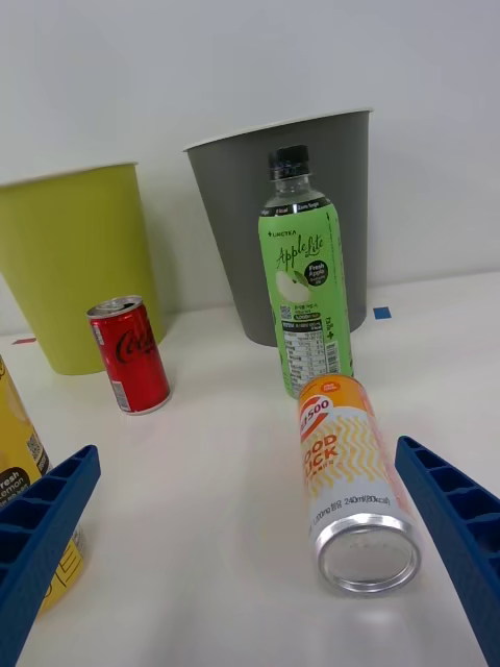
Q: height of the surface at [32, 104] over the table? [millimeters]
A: 327 millimetres
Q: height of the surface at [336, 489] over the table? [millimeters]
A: 51 millimetres
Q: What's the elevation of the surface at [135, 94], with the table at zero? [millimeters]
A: 309 millimetres
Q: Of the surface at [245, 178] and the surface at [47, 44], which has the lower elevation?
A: the surface at [245, 178]
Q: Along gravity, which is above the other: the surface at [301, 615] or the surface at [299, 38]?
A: the surface at [299, 38]
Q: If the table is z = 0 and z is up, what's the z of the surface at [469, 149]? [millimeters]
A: 166 millimetres
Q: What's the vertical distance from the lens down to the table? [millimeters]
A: 203 millimetres
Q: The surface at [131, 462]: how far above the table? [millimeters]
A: 0 millimetres
